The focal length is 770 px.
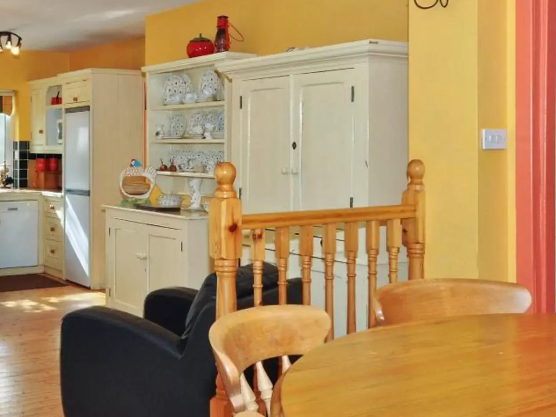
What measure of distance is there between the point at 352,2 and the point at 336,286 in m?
1.75

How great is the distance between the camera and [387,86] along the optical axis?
4.18 meters

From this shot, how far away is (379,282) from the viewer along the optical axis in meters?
4.21

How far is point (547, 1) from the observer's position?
11.5ft

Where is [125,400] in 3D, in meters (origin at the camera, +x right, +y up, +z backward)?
(-0.64, -0.80, -3.23)

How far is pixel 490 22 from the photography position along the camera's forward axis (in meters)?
3.44

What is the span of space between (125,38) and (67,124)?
1.13 m

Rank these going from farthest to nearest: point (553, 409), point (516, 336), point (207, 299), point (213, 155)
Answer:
point (213, 155), point (207, 299), point (516, 336), point (553, 409)

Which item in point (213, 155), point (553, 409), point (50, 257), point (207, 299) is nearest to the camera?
point (553, 409)

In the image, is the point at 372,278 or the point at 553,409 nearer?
the point at 553,409

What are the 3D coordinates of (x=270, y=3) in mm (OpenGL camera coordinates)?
(-56, 1437, -5364)

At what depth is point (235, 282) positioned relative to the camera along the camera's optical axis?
9.13ft

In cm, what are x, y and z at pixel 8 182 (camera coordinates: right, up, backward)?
(-301, 27, -825)

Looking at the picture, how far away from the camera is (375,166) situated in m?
4.17

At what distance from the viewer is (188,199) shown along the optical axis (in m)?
5.96

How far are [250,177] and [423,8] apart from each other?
5.59 ft

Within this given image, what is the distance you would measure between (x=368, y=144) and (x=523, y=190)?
0.84 metres

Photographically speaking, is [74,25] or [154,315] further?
[74,25]

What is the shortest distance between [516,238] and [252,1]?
2759mm

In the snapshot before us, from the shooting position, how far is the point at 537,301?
3687 millimetres

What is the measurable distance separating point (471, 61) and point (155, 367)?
1.83 m

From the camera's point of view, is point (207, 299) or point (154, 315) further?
point (154, 315)

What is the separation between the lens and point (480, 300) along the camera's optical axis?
235 centimetres
